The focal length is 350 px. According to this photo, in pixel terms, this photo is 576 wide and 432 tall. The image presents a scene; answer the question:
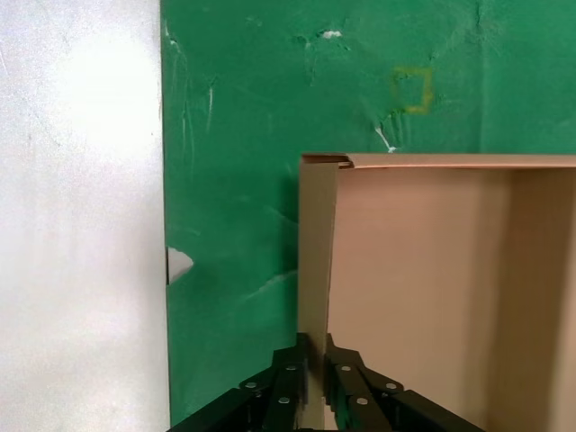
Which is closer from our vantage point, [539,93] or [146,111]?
[146,111]

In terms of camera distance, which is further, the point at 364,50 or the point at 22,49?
the point at 364,50

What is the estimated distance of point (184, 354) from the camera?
0.243 meters

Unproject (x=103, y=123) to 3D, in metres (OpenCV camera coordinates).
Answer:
(-0.115, -0.058, 0.214)

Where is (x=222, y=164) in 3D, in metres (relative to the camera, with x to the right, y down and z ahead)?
(-0.046, -0.037, 0.240)

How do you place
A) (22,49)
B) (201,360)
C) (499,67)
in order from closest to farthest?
(22,49) < (201,360) < (499,67)

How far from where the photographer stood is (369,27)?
0.880 feet

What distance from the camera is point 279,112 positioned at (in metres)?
0.250

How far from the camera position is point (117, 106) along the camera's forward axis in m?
0.216

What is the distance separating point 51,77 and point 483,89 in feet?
1.086

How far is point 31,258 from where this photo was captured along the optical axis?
0.209 meters

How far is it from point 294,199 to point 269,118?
60 millimetres

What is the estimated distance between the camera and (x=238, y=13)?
235 millimetres

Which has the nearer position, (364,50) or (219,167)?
(219,167)

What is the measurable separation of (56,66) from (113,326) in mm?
162

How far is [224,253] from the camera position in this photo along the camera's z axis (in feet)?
0.806

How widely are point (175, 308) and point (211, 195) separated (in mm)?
80

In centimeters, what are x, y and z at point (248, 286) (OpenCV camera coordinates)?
(-2.9, 4.9, 25.4)

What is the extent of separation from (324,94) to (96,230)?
0.181m

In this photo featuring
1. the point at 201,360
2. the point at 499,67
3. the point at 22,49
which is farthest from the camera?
the point at 499,67

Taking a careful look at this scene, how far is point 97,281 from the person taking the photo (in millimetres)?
221

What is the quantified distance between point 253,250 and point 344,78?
5.72 inches

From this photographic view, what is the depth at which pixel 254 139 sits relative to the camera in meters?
0.246
